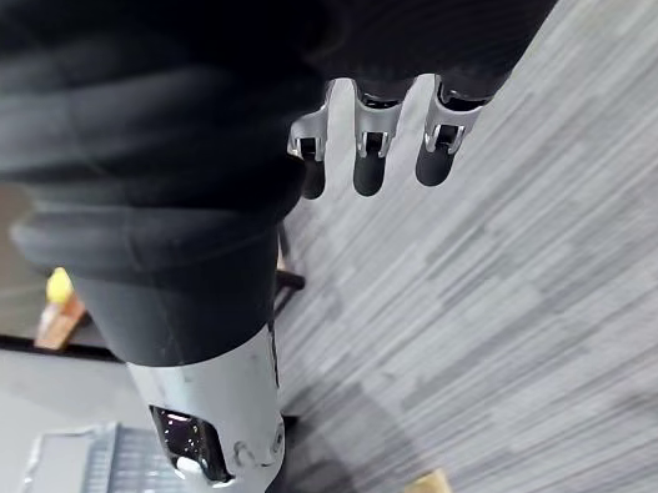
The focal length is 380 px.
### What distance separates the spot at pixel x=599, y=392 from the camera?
22.7 in

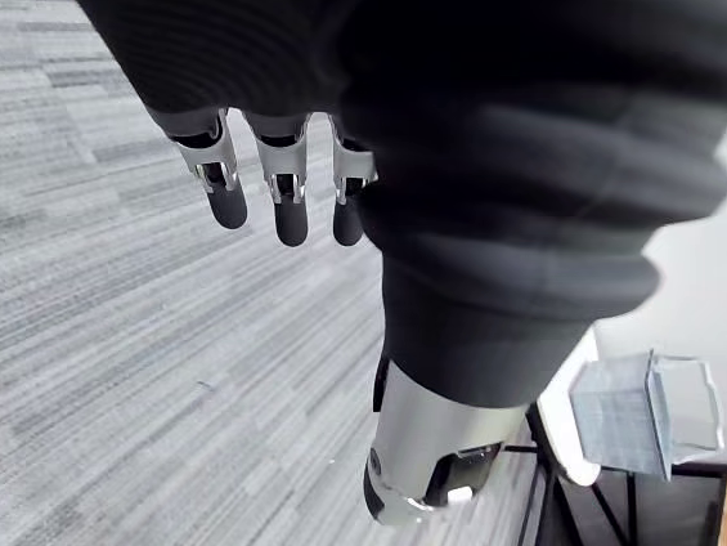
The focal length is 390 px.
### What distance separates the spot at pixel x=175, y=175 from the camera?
28.2 in

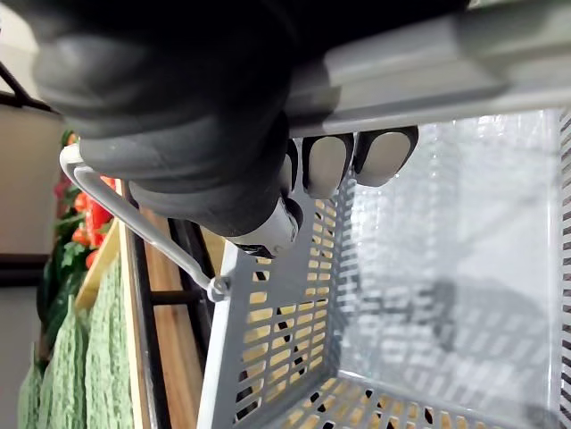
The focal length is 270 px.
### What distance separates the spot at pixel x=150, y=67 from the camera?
1.6 in

